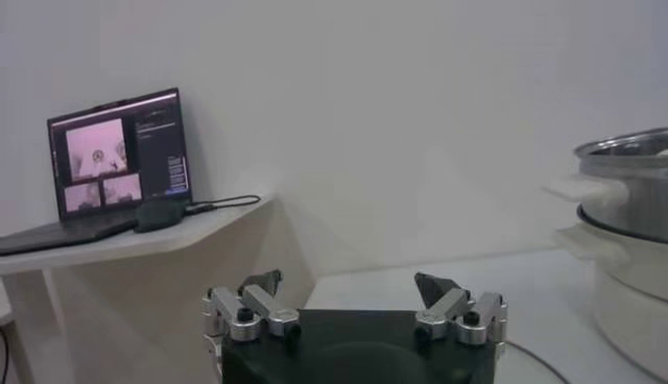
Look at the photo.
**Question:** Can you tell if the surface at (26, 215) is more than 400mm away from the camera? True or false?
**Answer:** true

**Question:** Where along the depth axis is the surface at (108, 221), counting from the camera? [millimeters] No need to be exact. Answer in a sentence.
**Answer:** The depth is 621mm.

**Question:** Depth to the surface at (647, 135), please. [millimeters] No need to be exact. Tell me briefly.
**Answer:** About 424mm from the camera.

